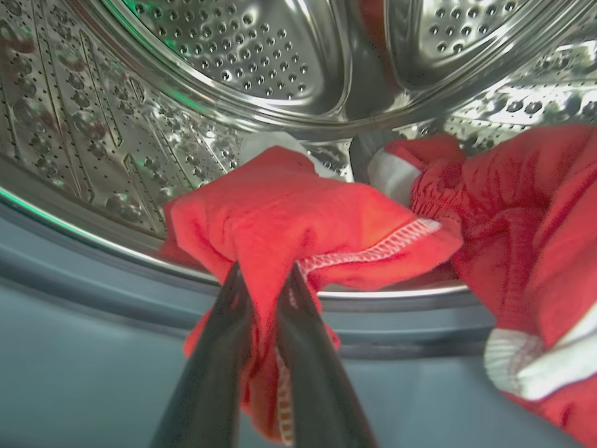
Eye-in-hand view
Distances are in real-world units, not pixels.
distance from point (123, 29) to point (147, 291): 11 inches.
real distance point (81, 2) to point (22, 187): 9 inches.
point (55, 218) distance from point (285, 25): 12 inches.
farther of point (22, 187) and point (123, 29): Point (123, 29).
